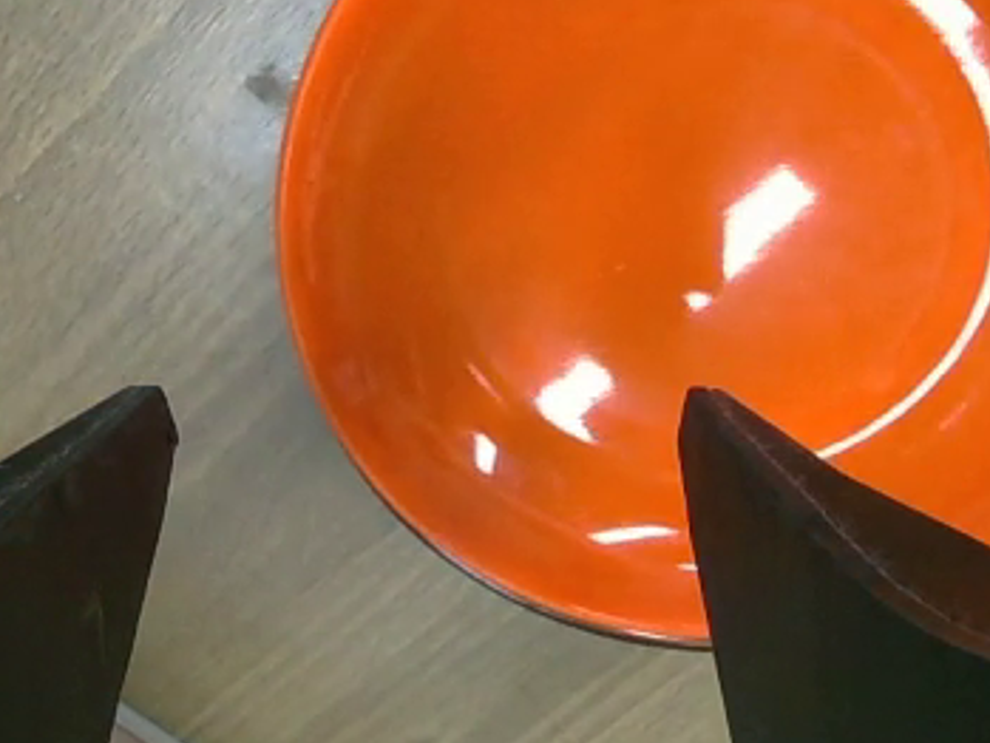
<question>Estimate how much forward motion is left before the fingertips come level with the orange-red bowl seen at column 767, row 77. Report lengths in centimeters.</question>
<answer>The gripper's remaining advance to be level with the orange-red bowl seen at column 767, row 77 is 6.8 centimeters.</answer>
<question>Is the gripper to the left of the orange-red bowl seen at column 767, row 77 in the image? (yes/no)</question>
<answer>Yes</answer>
